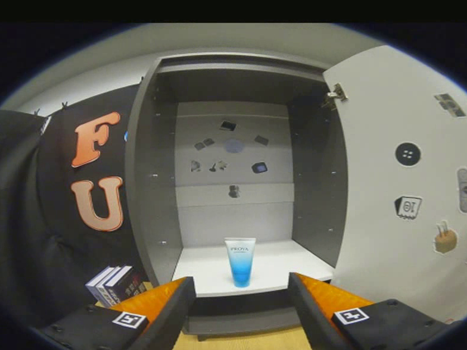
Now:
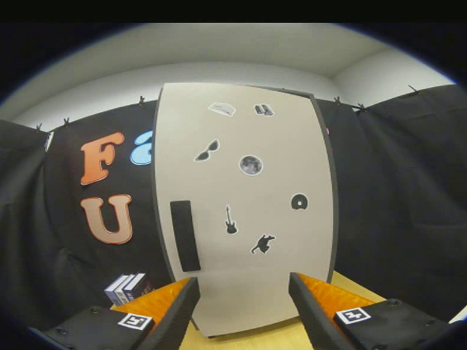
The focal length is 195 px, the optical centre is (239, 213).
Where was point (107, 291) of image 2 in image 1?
[89, 286]
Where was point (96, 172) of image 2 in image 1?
[88, 153]
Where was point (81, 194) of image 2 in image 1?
[72, 177]
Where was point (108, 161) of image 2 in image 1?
[101, 142]
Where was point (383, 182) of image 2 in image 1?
hidden
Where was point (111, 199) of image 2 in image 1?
[101, 182]
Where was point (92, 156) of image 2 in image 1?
[85, 137]
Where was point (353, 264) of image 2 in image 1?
hidden
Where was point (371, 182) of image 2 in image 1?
hidden
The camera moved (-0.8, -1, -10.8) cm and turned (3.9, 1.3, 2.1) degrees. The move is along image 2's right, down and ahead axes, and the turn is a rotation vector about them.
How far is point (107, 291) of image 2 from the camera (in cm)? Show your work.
In image 1: (89, 286)
Lens distortion: too large to triangulate
Depth ≈ 47.6 cm
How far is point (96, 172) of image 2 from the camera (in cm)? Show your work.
In image 1: (88, 153)
Lens distortion: too large to triangulate
Depth ≈ 82.1 cm
